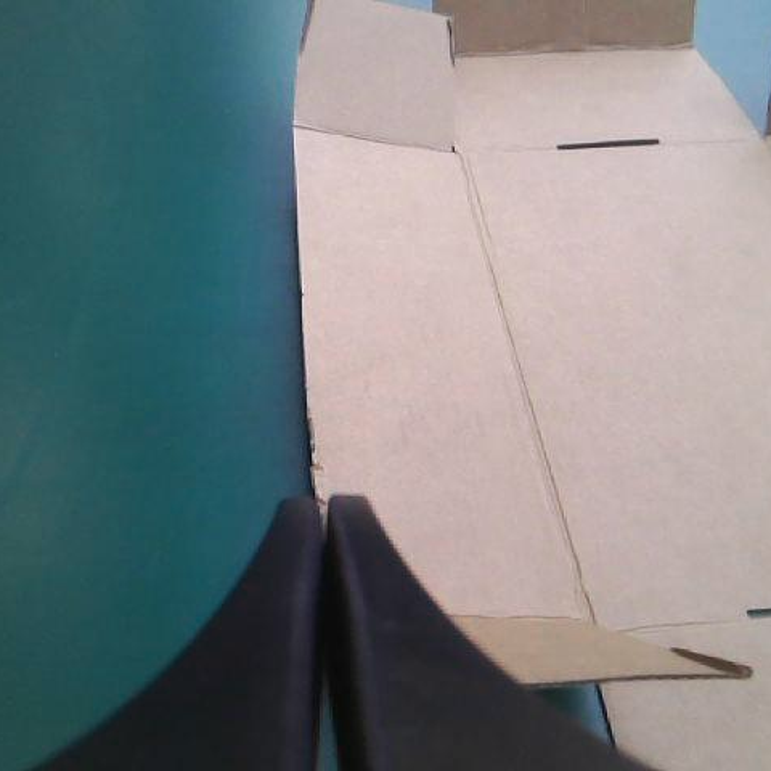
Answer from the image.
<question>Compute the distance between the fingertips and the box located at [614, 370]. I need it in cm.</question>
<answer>28.1</answer>
